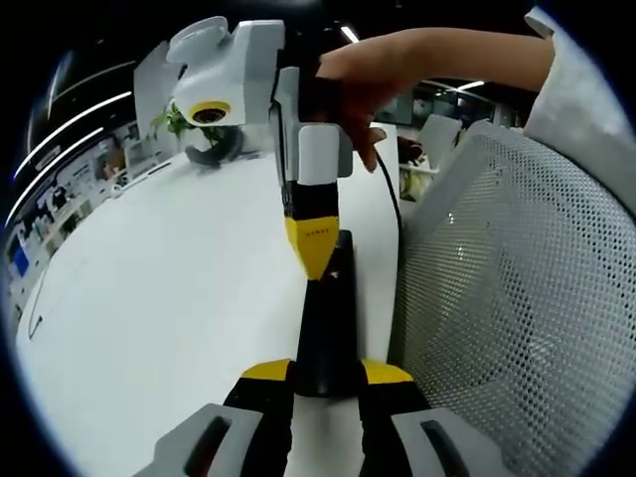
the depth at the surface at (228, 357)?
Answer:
129 millimeters or so.
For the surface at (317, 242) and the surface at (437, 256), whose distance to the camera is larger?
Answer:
I think the surface at (437, 256).
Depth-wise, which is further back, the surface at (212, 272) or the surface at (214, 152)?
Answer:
The farther one is the surface at (214, 152).
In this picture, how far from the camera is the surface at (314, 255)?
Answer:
Somewhere near 130 millimeters.
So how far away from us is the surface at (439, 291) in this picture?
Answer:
It's roughly 148 millimeters from the lens.
